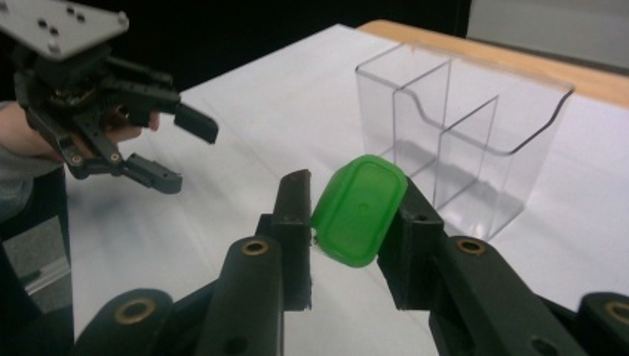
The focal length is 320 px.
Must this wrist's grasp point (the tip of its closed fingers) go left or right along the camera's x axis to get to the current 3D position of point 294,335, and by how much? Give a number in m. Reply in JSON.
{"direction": "left", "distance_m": 0.022}

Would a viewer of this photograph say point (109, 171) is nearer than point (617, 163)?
Yes

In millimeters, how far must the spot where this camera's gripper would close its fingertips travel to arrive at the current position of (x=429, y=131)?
123

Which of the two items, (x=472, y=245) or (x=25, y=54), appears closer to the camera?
(x=472, y=245)

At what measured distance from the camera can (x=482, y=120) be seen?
0.751ft

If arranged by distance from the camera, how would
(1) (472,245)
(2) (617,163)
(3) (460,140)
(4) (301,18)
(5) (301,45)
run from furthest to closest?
(4) (301,18) → (5) (301,45) → (2) (617,163) → (3) (460,140) → (1) (472,245)

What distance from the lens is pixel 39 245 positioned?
1204mm

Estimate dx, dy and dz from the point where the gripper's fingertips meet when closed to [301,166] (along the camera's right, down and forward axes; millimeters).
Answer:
(-21, -18, 222)

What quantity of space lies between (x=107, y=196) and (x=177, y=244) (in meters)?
0.132

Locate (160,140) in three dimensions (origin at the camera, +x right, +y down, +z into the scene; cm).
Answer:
(-20.0, -4.9, 42.0)

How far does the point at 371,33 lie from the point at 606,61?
4.782 ft

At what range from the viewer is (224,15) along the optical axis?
2.955 feet

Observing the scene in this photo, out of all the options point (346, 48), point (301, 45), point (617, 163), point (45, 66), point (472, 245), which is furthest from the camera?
point (301, 45)

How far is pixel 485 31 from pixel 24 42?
211.4 centimetres

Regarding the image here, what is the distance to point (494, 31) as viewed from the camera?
1.767 meters

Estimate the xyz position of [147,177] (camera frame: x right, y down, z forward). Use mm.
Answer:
(-123, 0, 238)

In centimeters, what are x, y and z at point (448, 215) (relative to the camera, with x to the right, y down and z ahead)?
(10.4, 2.9, 24.8)

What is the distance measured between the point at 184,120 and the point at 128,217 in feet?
0.414

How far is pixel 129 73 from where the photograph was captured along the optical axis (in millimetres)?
267

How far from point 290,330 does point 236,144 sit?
236 mm

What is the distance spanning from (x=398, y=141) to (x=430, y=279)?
0.182m

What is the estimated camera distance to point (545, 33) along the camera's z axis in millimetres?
1569

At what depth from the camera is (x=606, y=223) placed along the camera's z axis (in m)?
0.226

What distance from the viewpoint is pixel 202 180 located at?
348 millimetres

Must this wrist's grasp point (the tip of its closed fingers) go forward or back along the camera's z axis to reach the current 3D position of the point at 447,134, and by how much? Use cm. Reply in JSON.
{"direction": "forward", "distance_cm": 8.4}

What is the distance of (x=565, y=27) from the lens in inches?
58.59
